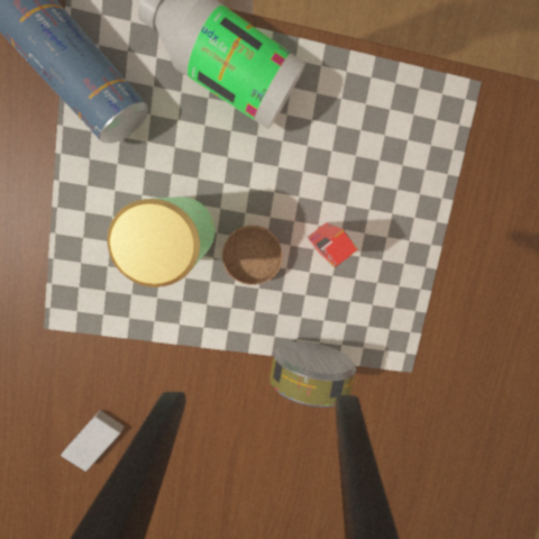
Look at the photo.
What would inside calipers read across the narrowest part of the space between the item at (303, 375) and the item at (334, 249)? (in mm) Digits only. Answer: 100
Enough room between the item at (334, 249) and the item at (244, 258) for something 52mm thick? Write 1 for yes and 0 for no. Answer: 0
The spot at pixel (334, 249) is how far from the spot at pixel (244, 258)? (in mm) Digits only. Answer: 116
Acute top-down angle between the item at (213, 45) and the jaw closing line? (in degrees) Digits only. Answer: 30
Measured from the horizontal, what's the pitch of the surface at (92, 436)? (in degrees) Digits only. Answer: 0
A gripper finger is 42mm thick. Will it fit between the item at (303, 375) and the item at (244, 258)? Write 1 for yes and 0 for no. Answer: 1
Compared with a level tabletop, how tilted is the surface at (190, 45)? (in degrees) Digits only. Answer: 28
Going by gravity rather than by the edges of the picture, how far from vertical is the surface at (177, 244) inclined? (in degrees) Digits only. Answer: 90
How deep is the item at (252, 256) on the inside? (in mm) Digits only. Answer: 19
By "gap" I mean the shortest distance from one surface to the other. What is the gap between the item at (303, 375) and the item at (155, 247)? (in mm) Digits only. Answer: 121
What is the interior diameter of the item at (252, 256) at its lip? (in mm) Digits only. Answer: 58
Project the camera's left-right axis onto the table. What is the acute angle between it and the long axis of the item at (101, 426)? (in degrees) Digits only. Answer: 48
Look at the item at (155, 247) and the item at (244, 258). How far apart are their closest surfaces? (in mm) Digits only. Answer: 12
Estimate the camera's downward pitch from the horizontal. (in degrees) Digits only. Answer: 79
